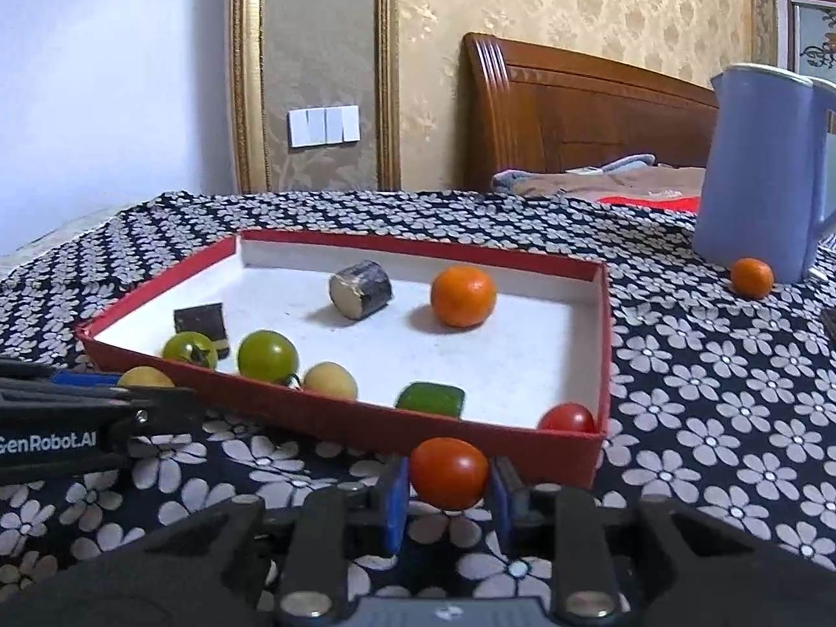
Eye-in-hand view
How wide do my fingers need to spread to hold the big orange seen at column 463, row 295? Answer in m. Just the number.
0.042
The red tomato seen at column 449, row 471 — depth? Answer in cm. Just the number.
13.7
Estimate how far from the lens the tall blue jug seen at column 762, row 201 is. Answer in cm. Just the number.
41.3
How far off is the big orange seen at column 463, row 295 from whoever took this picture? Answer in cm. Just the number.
30.4
